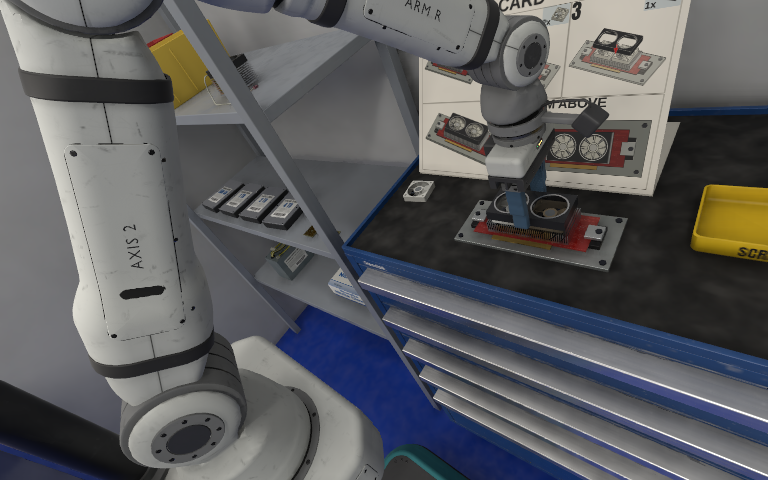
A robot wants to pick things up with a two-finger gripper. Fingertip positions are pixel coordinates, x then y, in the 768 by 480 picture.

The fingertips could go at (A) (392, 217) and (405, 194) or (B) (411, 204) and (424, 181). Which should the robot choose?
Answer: B

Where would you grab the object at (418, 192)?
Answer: [[417, 207], [429, 179]]

